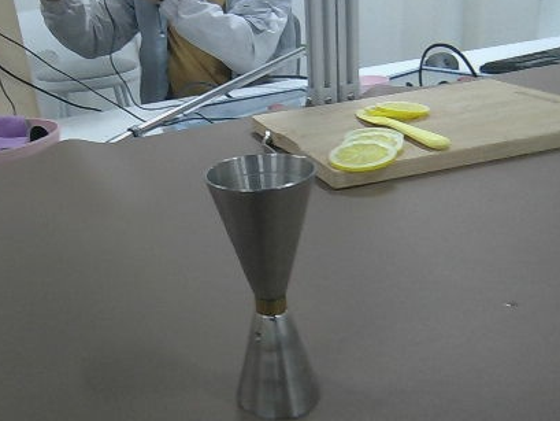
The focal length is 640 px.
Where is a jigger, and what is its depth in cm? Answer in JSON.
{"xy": [259, 194], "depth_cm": 24.8}
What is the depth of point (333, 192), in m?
0.557
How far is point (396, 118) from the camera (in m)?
0.679
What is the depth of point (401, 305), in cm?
38.1
